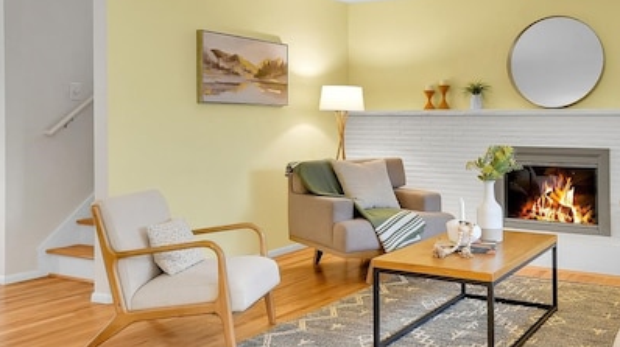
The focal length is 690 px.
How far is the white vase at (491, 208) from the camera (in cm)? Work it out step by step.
Endpoints: (490, 180), (490, 242)
Actual size ~ 36.1 cm
Size in pixels = 242 - 180 = 62 px
Depth = focal length * actual size / size in pixels = 690 * 36.1 / 62 = 401.8 cm
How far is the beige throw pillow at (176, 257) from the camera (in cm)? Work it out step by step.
Endpoints: (161, 222), (184, 270)
Actual size ~ 27.8 cm
Size in pixels = sqrt((184 - 161)**2 + (270 - 222)**2) = 53 px
Depth = focal length * actual size / size in pixels = 690 * 27.8 / 53 = 361.9 cm
